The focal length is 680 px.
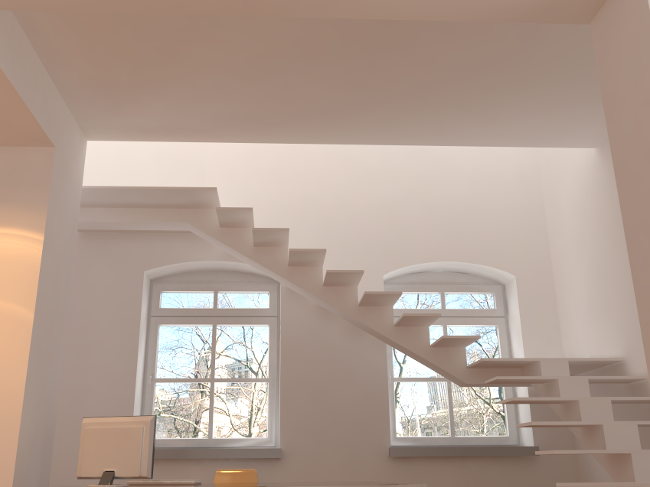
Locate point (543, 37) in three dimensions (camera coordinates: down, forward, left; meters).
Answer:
(-1.29, 4.27, -1.37)

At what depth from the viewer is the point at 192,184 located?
6.75 meters

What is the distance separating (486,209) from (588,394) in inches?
95.6

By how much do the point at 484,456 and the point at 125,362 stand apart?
335 centimetres

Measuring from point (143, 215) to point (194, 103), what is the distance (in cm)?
139

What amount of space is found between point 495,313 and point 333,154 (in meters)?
2.31

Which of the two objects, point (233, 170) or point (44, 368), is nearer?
point (44, 368)

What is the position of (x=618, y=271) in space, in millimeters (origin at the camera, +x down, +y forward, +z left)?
(224, 5439, -2332)

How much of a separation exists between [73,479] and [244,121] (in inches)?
134

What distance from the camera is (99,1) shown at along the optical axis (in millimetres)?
3231

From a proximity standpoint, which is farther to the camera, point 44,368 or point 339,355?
point 339,355

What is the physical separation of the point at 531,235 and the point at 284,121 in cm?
300

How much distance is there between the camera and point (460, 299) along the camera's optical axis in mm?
8762

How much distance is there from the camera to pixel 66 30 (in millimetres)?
4094

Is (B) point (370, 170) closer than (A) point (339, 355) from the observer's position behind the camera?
No

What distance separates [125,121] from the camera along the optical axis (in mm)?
5203

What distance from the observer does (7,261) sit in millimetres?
4447

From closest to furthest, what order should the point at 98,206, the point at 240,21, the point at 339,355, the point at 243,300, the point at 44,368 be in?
1. the point at 240,21
2. the point at 44,368
3. the point at 98,206
4. the point at 339,355
5. the point at 243,300

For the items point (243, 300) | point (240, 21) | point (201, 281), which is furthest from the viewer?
point (243, 300)

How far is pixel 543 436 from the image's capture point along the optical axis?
20.4ft

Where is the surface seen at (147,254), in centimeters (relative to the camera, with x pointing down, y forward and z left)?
(11, 650, 171)

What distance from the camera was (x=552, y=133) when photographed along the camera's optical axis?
5523 millimetres

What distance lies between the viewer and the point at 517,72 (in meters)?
4.64
